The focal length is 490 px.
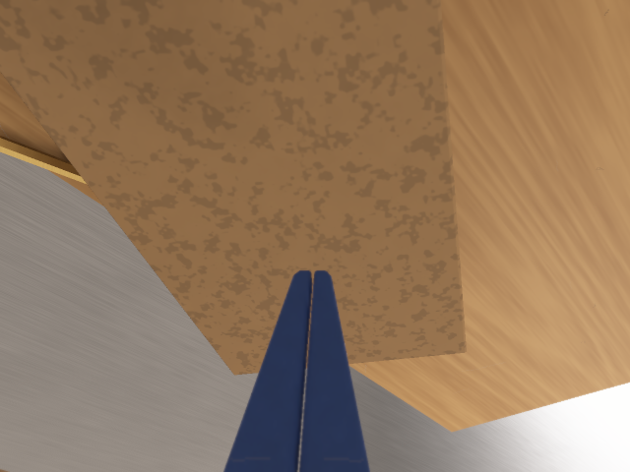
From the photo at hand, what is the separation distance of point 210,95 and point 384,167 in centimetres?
4.6

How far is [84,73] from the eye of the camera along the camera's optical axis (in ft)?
0.37

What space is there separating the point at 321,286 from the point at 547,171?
0.392 feet

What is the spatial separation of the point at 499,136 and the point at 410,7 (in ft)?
0.30

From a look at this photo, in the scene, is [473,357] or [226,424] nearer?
[473,357]

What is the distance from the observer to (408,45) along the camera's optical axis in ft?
0.34

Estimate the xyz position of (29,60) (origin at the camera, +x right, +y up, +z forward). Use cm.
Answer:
(-6.2, 3.8, 11.2)

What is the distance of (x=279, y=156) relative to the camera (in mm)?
127

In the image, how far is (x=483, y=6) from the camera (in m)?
0.14

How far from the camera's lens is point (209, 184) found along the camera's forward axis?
135 mm

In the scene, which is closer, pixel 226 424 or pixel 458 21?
pixel 458 21

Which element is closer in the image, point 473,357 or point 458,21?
point 458,21

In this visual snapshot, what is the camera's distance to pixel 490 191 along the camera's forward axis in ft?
0.64

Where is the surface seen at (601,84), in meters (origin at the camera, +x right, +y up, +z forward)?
(0.096, 0.051, 0.158)

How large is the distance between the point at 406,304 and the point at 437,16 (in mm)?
99

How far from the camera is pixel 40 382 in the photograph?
336 mm

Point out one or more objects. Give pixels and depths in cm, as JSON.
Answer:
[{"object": "box", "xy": [258, 153], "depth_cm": 12.6}]

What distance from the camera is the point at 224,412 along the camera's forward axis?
0.36 metres
